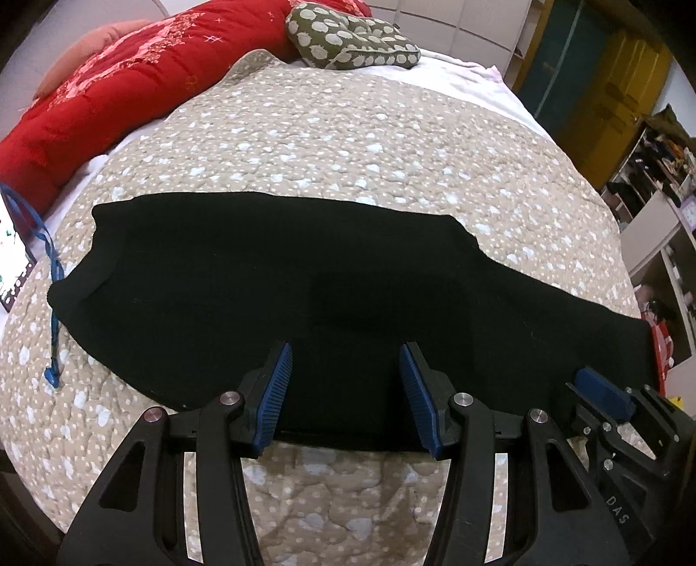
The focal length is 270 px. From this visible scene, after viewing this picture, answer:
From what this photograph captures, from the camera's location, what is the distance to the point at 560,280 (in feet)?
0.673

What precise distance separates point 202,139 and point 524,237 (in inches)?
14.71

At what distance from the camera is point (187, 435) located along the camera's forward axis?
63 millimetres

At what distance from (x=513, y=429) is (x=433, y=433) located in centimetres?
2.8

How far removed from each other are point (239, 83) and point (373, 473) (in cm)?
57.7

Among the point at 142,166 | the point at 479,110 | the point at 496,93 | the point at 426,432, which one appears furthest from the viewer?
the point at 496,93

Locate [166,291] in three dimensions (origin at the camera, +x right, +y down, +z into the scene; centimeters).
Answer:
(-10.7, 0.4, 13.7)

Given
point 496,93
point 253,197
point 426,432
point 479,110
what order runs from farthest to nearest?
point 496,93 > point 479,110 > point 253,197 > point 426,432

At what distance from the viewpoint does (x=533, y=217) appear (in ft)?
0.821

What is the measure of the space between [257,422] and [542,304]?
0.198 m

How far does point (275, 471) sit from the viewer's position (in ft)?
0.360

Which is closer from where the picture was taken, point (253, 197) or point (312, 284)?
point (312, 284)

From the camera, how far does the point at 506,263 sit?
7.93 inches

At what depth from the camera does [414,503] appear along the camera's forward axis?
10.6cm

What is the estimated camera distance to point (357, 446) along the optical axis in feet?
0.391

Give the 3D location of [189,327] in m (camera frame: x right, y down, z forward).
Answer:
(-0.086, 0.023, 0.130)

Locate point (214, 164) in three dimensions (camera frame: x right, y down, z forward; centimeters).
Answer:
(-12.9, -11.9, 22.4)

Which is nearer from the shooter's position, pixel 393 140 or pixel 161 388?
pixel 161 388

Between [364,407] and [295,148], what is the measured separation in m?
0.248

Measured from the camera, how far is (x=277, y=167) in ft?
0.754

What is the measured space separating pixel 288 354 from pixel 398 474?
3.50 inches

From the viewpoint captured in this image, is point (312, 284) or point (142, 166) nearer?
point (312, 284)

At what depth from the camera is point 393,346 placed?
139 mm
